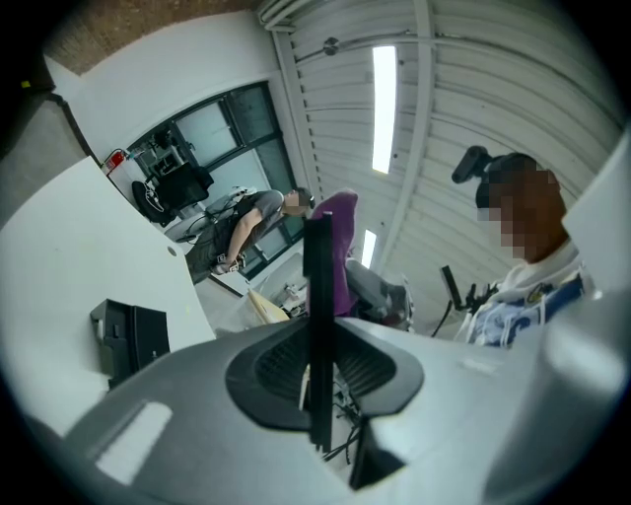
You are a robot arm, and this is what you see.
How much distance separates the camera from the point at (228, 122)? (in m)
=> 1.59 m
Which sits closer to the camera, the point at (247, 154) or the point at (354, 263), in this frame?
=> the point at (354, 263)
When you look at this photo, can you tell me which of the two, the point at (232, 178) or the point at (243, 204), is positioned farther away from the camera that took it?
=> the point at (232, 178)
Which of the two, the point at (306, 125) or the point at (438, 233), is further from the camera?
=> the point at (306, 125)
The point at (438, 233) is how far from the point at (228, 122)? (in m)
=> 3.30 m
